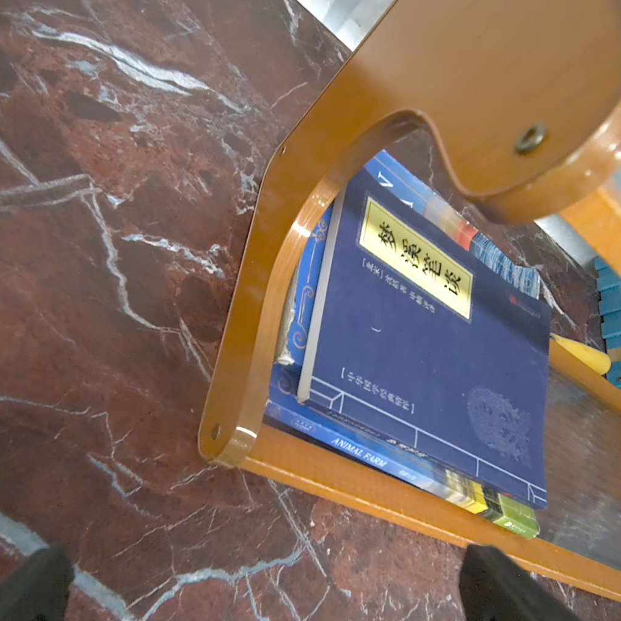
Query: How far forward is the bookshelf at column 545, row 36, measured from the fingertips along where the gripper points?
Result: I'd say 0.054 meters.
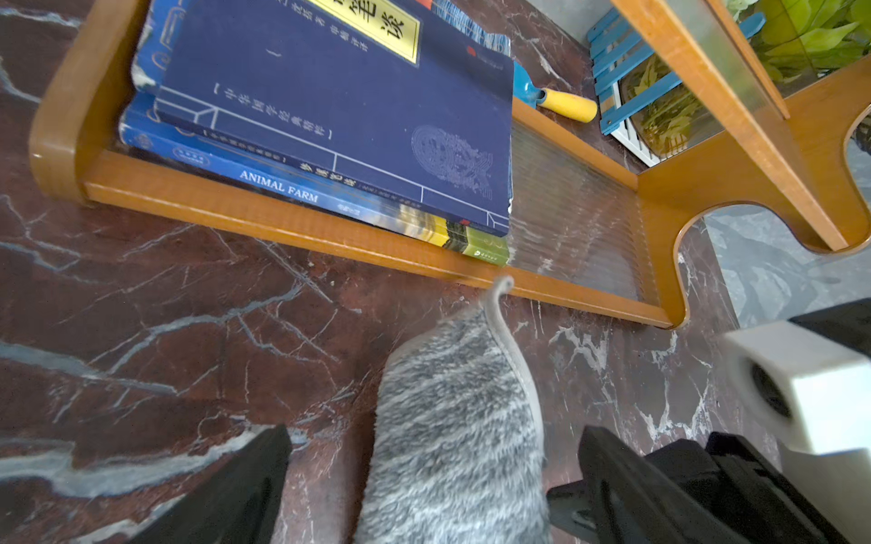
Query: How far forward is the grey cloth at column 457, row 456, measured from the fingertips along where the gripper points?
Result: I'd say 0.024 meters.
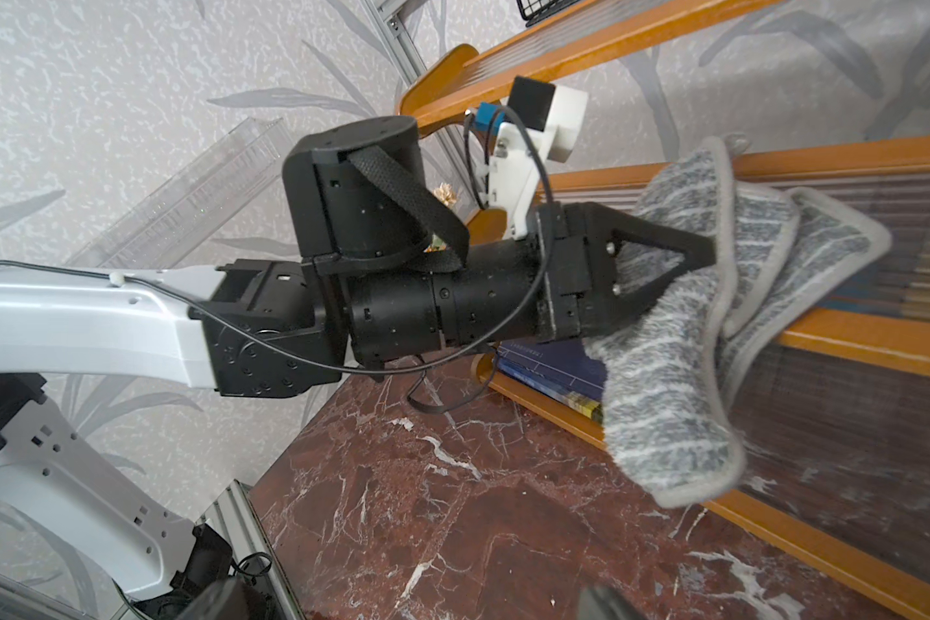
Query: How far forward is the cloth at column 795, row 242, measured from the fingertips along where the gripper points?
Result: I'd say 0.167 meters.
